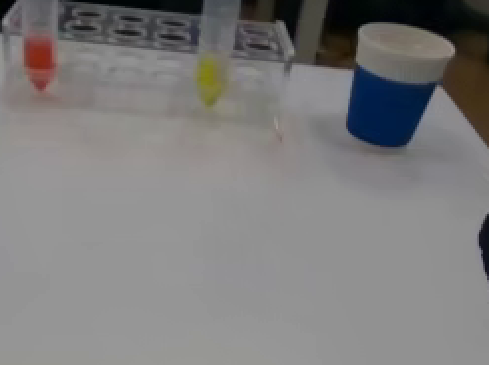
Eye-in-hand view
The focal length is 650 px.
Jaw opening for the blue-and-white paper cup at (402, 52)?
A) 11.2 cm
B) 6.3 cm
B
